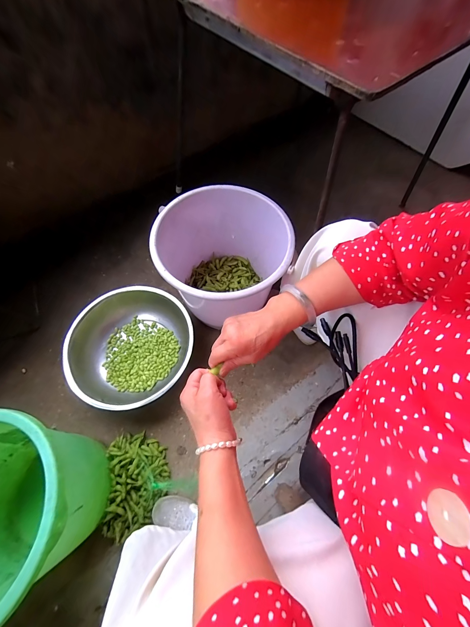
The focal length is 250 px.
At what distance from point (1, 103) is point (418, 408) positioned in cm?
113.1

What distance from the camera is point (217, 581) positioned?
0.203m

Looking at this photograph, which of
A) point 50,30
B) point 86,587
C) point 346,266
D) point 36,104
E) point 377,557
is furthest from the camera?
point 36,104

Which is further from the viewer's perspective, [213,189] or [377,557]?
[213,189]

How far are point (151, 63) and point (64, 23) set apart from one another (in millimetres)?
269

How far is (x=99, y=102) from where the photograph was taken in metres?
0.801

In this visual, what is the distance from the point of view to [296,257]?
60.9cm

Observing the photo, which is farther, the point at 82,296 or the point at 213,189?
the point at 82,296

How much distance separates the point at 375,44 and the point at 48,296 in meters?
1.057

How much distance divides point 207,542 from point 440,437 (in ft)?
0.700

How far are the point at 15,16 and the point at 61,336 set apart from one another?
829 millimetres

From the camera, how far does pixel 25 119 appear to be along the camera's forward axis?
0.743m

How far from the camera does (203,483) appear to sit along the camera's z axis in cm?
26.3

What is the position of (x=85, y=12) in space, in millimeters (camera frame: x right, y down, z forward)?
(-389, -783, 650)

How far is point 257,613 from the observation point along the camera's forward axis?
192 millimetres

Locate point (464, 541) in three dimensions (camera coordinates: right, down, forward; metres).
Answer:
(0.120, 0.119, 0.130)

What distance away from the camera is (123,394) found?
73.2 centimetres

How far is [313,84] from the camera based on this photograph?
466 mm

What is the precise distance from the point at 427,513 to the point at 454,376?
8.5 cm

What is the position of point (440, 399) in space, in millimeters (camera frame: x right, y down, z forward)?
(136, 57, 165)

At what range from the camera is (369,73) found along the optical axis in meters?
0.438

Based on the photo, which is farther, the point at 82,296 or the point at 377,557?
the point at 82,296

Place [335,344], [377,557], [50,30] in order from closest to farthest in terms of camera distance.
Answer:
[377,557] → [335,344] → [50,30]
